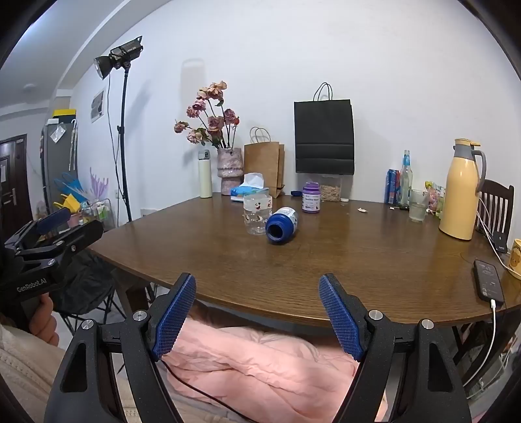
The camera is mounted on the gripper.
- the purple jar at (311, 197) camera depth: 64cm
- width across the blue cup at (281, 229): 6cm
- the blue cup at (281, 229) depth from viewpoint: 43cm
